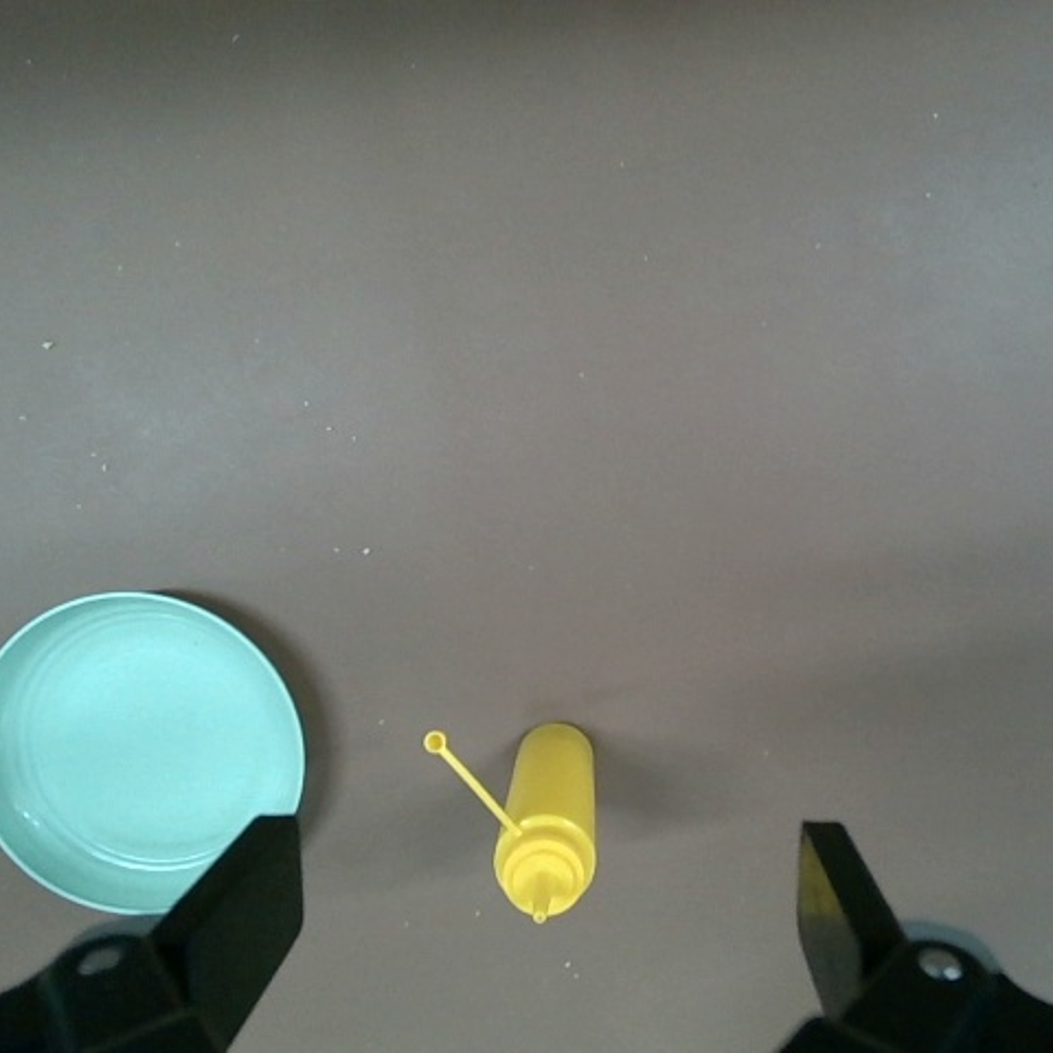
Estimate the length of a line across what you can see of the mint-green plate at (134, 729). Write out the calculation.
True span ≈ 19.1 cm
Edges: (1, 841), (253, 647)
Apparent span = √((253 − 1)² + (841 − 647)²) = 318 px
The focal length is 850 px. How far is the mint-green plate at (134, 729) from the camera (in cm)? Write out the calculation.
Distance from the camera = focal length × true span / apparent span = 850 × 19.1 / 318 = 51.1 cm
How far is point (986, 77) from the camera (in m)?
0.501
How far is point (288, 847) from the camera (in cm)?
14.5
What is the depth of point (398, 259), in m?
0.503
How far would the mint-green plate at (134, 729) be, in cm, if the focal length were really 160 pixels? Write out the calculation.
Distance from the camera = focal length × true span / apparent span = 160 × 19.1 / 318 = 9.6 cm
